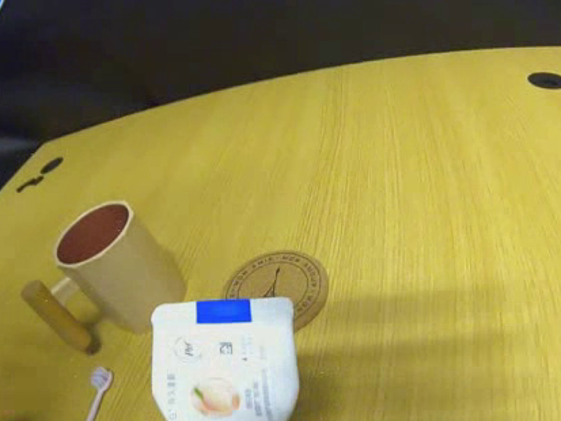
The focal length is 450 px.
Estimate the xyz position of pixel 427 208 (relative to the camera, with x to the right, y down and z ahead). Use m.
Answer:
(0.132, -0.004, 0.375)

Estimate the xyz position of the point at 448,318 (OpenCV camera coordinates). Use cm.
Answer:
(12.1, 8.1, 28.1)

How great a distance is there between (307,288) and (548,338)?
190 mm

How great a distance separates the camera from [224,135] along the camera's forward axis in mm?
602

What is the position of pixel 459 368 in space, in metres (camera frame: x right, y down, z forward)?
(0.120, 0.110, 0.248)

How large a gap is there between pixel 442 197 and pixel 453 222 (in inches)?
1.45

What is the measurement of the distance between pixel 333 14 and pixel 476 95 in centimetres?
23.9

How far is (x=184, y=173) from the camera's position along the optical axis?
1.825 feet

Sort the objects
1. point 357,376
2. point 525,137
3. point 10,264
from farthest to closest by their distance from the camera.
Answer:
point 10,264 > point 525,137 > point 357,376

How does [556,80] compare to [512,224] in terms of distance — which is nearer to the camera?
[512,224]

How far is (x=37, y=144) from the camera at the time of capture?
73.4 cm

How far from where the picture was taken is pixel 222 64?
663mm

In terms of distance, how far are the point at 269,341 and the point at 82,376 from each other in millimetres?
294

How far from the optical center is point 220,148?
0.575 m

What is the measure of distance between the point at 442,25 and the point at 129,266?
0.570 metres

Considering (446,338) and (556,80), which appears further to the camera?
(556,80)

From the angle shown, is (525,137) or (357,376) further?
(525,137)

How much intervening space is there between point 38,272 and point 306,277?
1.188 ft

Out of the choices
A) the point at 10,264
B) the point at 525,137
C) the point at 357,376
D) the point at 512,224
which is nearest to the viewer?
the point at 357,376

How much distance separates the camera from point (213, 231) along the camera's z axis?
0.444 m

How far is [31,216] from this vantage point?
0.619m

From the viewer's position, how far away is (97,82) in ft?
2.265

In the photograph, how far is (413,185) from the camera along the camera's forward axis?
40.6 cm
